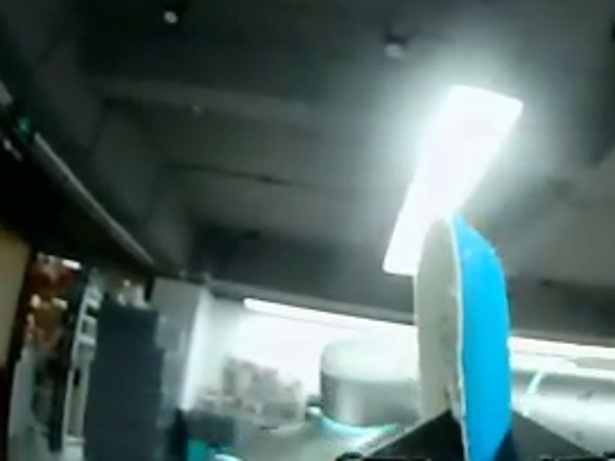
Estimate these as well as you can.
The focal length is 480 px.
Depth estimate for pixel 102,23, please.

106.4 in

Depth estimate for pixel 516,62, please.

83.0 in

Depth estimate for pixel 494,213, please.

133.1 in

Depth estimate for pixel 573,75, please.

80.2 in

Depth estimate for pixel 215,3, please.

93.5 in

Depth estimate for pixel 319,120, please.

113.9 in

